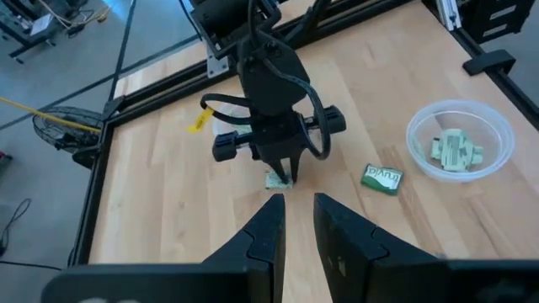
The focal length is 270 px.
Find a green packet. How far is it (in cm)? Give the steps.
Position in the image: (381, 178)
Endpoints: (364, 172), (399, 184)
Span in the image = √((399 - 364)² + (184 - 172)²) = 37 px
Real span ≈ 4.7 cm
Depth = focal length · real span / span in the image = 270 · 4.7 / 37 = 34.3 cm
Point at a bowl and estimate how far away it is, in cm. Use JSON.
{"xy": [493, 131], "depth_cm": 32.1}
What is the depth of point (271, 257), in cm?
6.0
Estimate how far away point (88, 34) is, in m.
3.496
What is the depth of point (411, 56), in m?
0.457
